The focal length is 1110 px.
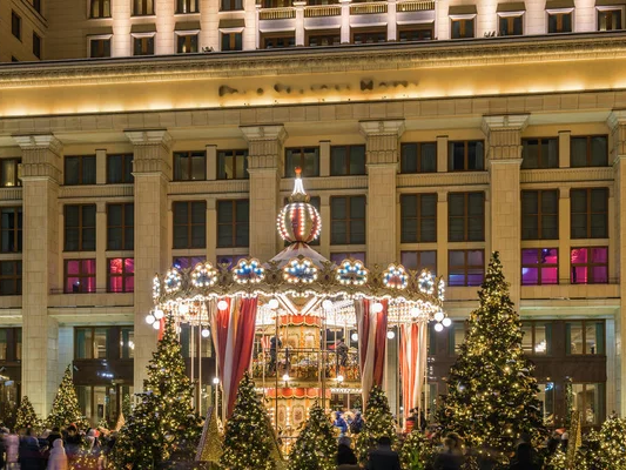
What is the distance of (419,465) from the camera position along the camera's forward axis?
2407 cm

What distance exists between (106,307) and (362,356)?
21951mm

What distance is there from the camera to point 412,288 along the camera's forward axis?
103 feet

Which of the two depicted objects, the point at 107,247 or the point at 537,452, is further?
the point at 107,247

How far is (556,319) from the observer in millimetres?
48269

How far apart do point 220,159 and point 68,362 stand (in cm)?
1170

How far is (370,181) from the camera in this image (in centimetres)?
4704

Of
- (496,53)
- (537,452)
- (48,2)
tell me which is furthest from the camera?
(48,2)

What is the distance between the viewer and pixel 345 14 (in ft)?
170

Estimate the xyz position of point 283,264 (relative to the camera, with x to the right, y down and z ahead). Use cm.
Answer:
(-79, 80, 2990)

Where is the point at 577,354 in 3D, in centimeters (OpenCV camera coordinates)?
(1137, 513, 4796)

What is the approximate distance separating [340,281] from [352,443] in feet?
14.0

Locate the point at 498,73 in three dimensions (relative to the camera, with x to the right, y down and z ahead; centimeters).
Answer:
(776, -675, 4657)

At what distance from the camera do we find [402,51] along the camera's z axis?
46.7m

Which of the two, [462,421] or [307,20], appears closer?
[462,421]

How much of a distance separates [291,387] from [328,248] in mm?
18761

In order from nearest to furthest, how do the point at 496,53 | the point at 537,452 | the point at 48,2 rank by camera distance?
the point at 537,452 → the point at 496,53 → the point at 48,2

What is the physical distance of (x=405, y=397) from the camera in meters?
33.7

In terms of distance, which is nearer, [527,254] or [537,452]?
[537,452]

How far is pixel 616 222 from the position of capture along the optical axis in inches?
1808

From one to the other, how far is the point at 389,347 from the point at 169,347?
78.6ft

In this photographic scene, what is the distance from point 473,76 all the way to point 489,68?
0.72 metres

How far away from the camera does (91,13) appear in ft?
178
